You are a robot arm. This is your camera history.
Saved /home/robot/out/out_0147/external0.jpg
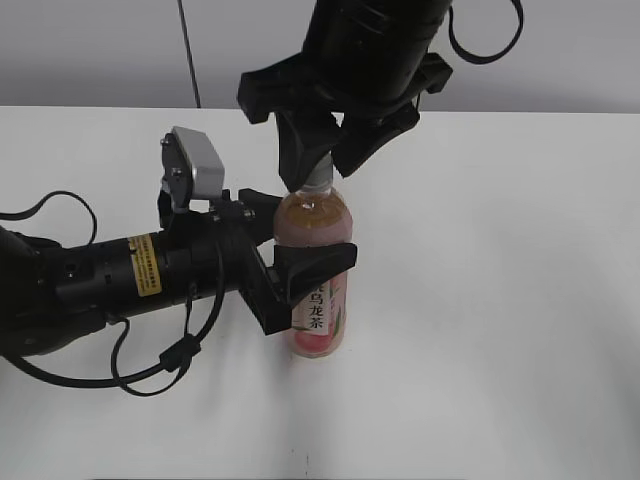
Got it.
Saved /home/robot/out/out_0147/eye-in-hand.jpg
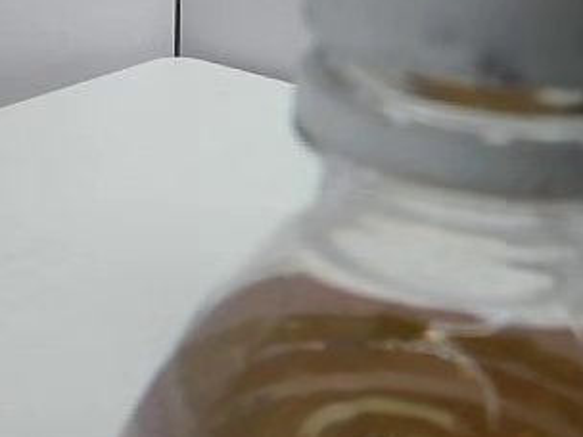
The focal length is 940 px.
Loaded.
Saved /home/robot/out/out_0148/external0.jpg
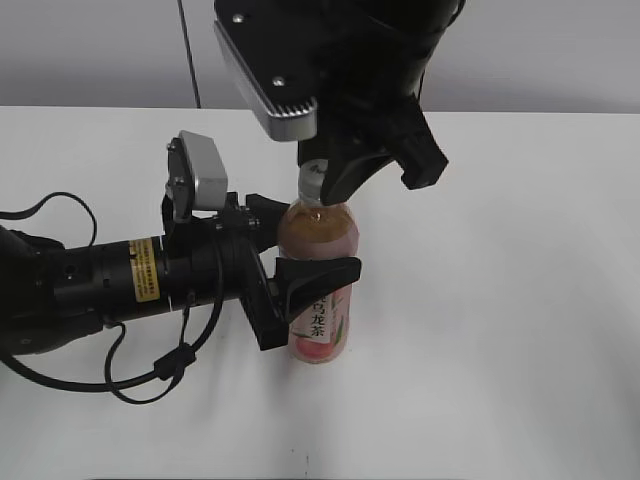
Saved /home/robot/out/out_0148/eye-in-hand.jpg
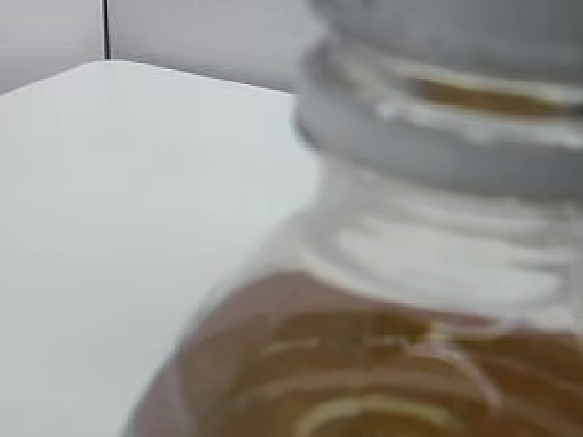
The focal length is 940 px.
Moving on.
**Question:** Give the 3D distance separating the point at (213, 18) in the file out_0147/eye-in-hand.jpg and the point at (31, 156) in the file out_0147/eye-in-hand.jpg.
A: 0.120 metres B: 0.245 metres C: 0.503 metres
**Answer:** B

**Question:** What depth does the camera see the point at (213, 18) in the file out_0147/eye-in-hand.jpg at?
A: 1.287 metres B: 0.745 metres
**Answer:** B

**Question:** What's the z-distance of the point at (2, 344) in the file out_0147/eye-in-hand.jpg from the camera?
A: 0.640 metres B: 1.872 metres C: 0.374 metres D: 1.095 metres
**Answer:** C

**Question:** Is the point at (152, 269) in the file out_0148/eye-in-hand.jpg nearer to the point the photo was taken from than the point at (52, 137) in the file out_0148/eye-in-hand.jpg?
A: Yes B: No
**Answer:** A

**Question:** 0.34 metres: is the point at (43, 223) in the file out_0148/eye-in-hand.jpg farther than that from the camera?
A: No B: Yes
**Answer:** B

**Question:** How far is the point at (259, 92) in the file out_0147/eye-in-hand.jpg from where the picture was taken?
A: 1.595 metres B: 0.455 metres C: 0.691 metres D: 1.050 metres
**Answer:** C

